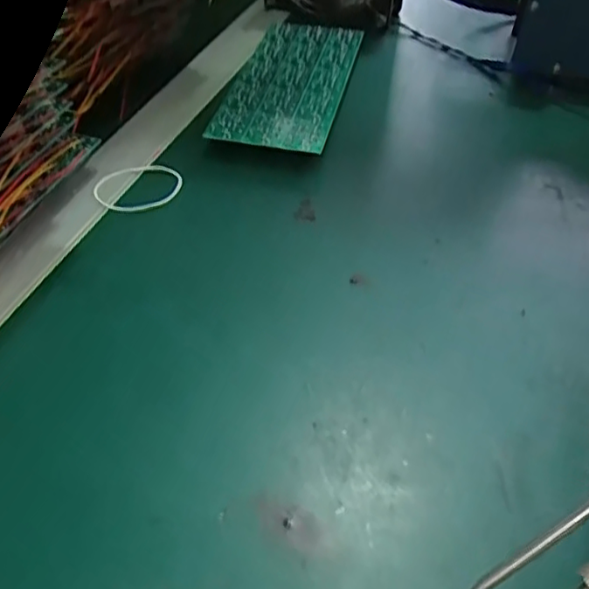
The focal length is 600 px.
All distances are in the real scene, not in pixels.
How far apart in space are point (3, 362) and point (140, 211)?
0.388ft

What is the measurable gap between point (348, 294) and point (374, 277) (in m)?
0.018

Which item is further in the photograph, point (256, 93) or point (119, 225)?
point (256, 93)

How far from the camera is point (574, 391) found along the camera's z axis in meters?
0.265

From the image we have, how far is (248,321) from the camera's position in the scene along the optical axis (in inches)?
11.82

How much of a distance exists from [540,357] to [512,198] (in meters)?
0.116

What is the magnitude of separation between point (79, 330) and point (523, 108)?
33.1 centimetres

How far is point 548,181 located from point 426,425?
7.55 inches

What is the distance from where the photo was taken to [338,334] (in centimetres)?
29.6

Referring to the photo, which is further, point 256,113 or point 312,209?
point 256,113

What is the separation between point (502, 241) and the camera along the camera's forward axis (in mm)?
335

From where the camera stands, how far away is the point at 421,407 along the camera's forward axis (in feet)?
0.861

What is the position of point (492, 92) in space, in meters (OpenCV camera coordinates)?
(0.142, -0.146, 0.428)

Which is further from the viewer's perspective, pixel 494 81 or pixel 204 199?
pixel 494 81

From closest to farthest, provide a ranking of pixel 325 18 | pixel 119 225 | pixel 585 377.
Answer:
pixel 585 377
pixel 119 225
pixel 325 18

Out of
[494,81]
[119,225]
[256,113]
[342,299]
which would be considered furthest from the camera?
[494,81]

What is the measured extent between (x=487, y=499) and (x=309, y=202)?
0.190 metres

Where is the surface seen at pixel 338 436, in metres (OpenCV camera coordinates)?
(0.019, 0.060, 0.250)

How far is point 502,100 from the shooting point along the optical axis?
16.62 inches

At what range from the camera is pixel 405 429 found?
25.4cm

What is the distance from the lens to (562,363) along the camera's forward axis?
0.276 m

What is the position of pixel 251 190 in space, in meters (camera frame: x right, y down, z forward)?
(-0.026, -0.063, 0.357)

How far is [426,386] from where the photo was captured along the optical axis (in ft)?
0.886
